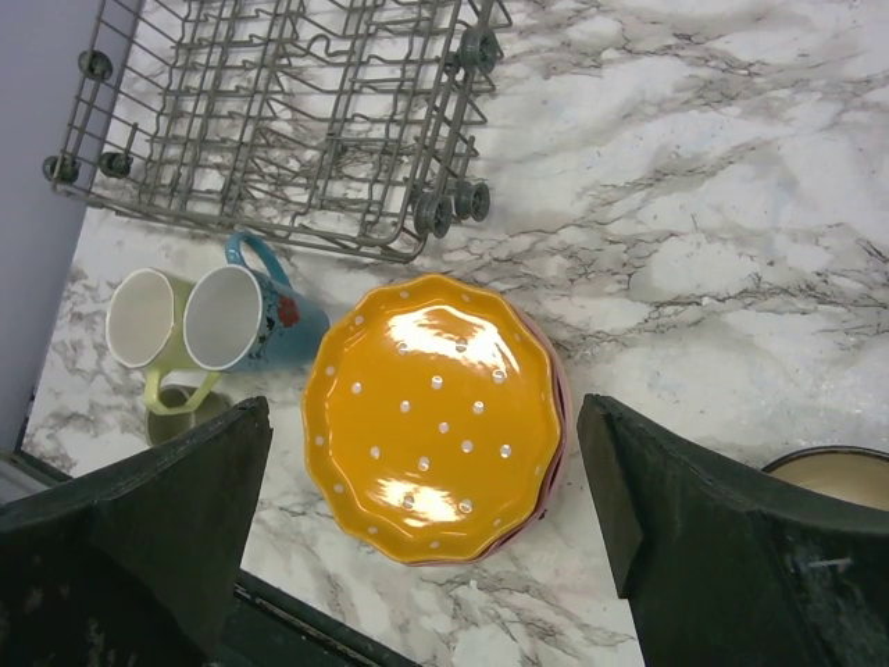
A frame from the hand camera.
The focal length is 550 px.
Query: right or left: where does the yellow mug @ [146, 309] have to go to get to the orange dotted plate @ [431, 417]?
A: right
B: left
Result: A
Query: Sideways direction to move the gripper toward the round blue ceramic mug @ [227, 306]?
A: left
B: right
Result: A
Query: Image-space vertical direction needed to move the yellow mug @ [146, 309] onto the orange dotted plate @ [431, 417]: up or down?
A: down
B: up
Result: A
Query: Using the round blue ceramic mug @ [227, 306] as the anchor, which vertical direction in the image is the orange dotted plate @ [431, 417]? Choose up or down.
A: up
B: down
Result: B
